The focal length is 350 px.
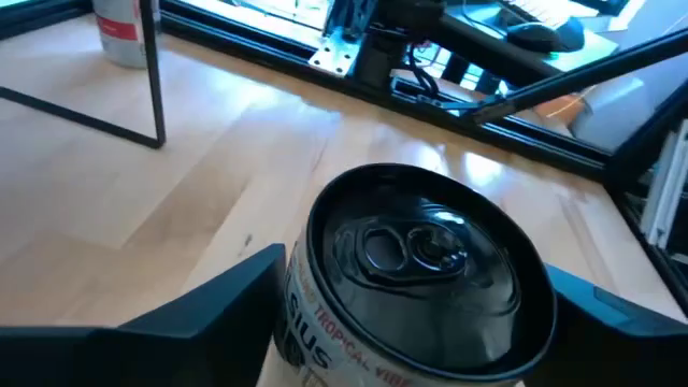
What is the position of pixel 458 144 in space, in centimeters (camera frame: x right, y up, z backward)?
(14.1, 6.6, -44.1)

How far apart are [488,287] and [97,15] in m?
0.433

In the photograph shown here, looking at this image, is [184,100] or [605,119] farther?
[605,119]

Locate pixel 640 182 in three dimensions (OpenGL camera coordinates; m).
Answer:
(0.382, 0.019, -0.448)

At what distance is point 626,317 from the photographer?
61mm

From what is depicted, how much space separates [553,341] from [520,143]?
445 mm

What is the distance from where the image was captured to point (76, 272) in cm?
20.2

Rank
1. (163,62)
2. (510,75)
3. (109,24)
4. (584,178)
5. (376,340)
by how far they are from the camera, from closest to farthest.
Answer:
1. (376,340)
2. (109,24)
3. (163,62)
4. (584,178)
5. (510,75)

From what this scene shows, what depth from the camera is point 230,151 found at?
316 millimetres

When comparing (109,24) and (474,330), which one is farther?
(109,24)

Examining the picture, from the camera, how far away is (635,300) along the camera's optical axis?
0.319m

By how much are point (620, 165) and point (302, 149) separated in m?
0.424

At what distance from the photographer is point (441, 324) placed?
2.93 inches

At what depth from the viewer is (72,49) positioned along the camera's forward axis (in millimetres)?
365

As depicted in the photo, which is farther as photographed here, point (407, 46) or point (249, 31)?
point (249, 31)

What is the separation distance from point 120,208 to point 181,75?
0.203m

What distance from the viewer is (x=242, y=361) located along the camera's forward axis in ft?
0.248

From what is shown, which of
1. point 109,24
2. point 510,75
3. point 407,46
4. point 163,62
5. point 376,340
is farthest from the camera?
point 510,75

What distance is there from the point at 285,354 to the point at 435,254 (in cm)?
4.4

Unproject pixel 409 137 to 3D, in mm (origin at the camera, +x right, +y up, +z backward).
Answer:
(75, 72, -421)

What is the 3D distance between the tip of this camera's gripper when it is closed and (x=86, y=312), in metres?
0.177

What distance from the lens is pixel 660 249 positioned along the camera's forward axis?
39.0 cm

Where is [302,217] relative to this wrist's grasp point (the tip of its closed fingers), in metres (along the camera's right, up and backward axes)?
(-0.046, 0.002, -0.172)

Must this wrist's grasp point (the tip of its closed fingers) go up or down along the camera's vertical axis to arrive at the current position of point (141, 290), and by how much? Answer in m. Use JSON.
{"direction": "down", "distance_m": 0.037}

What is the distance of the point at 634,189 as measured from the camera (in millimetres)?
454

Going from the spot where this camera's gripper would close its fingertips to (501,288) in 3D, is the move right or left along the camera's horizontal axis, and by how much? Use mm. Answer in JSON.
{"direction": "right", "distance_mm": 27}

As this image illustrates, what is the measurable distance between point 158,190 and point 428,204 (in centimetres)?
23.1
